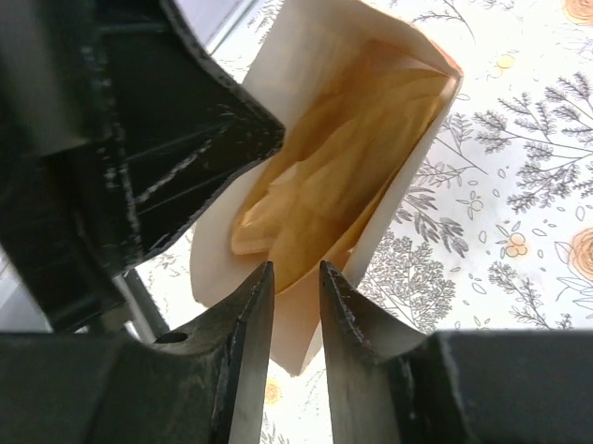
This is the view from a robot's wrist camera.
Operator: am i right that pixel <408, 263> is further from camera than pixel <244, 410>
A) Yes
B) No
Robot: A
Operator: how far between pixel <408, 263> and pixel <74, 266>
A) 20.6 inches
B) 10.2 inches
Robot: B
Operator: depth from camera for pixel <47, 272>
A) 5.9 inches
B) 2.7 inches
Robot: B
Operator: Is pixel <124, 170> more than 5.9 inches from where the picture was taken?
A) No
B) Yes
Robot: A
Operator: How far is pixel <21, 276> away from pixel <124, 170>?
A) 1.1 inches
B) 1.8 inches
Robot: A
